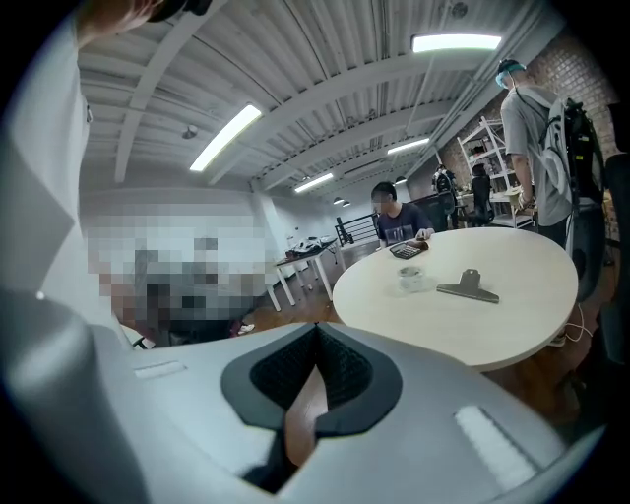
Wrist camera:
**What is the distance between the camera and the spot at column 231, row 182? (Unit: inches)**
118.6 in.

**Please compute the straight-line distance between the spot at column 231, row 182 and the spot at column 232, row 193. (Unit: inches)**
11.1 in.

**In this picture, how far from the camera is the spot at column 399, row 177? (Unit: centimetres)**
474.8 cm.

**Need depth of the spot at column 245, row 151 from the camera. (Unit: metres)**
2.010 m.

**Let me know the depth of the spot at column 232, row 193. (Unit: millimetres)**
3017 mm.

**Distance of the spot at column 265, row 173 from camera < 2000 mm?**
No.

